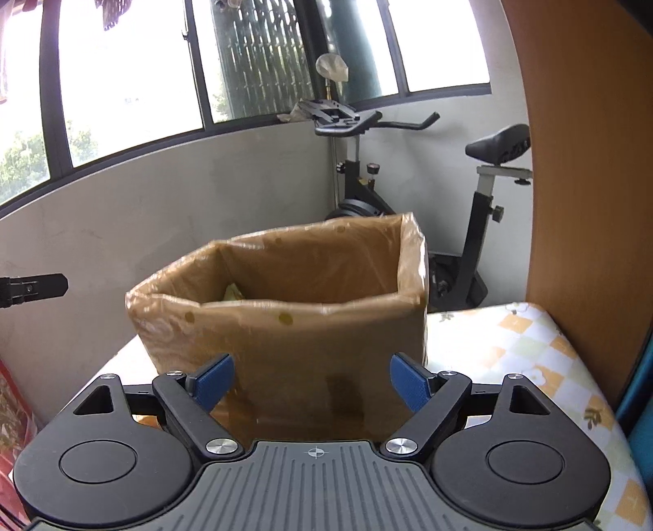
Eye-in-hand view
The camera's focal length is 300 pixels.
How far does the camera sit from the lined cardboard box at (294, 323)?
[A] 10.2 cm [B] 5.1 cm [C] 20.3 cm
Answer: [C] 20.3 cm
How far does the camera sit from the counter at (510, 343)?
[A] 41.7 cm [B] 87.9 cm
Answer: [A] 41.7 cm
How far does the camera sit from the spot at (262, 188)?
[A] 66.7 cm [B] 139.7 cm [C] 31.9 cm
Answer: [B] 139.7 cm
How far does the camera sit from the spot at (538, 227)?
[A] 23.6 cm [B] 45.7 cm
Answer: [B] 45.7 cm
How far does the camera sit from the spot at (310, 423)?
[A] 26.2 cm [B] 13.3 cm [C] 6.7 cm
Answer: [A] 26.2 cm
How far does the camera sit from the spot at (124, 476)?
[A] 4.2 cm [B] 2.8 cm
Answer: [A] 4.2 cm
